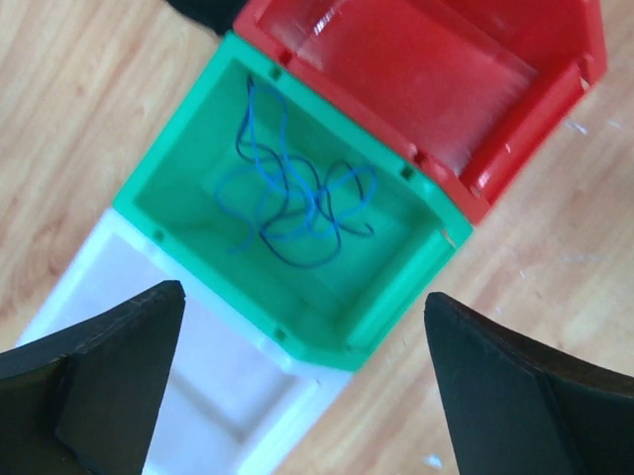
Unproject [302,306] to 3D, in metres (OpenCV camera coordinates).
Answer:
(-0.010, 0.046, 0.289)

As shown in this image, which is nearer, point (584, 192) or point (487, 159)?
point (487, 159)

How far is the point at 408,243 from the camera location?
0.27 m

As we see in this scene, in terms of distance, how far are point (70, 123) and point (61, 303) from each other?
15.4cm

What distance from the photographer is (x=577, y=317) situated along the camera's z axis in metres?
0.29

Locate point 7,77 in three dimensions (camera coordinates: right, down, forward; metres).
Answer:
(-0.247, -0.128, 0.331)

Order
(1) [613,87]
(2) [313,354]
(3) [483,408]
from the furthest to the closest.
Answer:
(1) [613,87], (2) [313,354], (3) [483,408]

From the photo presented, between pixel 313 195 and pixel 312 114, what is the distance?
0.08m

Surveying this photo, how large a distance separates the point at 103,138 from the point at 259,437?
250mm

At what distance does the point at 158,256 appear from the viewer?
9.60 inches

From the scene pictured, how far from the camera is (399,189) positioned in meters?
0.26

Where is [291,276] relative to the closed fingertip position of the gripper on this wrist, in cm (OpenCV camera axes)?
(-1.3, 0.8, 16.0)

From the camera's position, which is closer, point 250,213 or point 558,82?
point 558,82

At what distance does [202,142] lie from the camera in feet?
0.88

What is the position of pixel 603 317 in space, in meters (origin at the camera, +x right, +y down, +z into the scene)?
(0.195, 0.054, 0.293)

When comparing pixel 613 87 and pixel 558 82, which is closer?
pixel 558 82

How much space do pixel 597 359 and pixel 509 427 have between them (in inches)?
10.36

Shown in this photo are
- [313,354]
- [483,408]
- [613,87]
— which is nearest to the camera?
[483,408]

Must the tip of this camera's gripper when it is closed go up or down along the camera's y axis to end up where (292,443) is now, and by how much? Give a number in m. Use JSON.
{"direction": "down", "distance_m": 0.121}

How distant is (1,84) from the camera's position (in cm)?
33.2

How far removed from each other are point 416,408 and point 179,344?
184 mm

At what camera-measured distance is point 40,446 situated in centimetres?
6.9

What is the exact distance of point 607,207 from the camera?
0.948ft

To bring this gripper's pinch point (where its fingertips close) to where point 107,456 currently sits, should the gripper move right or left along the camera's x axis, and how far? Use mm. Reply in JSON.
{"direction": "left", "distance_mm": 42}

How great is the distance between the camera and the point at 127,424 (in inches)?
4.10

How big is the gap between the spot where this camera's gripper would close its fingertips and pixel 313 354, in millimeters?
104

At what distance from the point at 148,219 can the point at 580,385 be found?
8.81 inches
